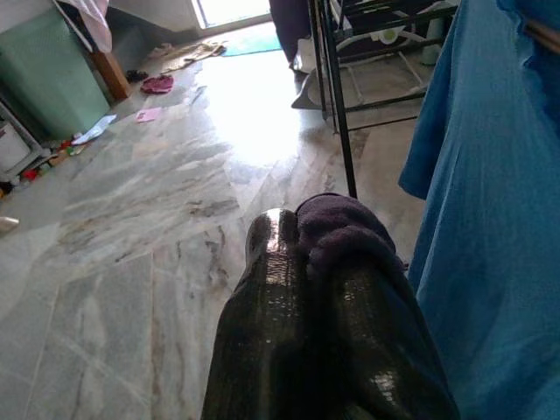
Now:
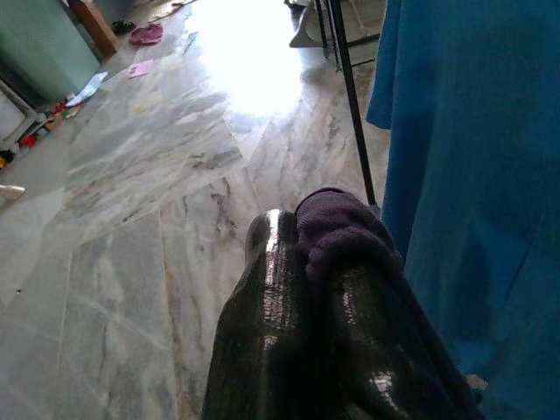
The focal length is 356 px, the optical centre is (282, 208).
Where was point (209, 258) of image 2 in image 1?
[198, 306]
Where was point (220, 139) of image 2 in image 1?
[218, 188]
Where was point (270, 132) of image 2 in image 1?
[268, 185]
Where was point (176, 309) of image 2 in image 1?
[159, 357]
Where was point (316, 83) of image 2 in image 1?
[314, 143]
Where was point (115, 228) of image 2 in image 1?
[106, 268]
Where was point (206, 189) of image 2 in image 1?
[201, 236]
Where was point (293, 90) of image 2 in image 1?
[291, 147]
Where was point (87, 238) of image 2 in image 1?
[76, 276]
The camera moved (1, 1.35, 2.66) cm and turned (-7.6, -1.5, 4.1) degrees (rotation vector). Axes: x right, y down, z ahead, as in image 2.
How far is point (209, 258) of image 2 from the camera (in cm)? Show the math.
In image 1: (198, 306)
Lens distortion: small
Without the rotation = (198, 306) rotated by (7.6, 1.5, -4.1) degrees = (215, 262)
Parallax in x = 215 - 209 = 6 px, too small to triangulate
Depth ≈ 94.2 cm
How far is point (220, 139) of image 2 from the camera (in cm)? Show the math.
In image 1: (218, 188)
Lens distortion: small
Without the rotation = (218, 188) rotated by (7.6, 1.5, -4.1) degrees = (224, 145)
Parallax in y = 145 - 139 = 6 px, too small to triangulate
Depth ≈ 122.0 cm
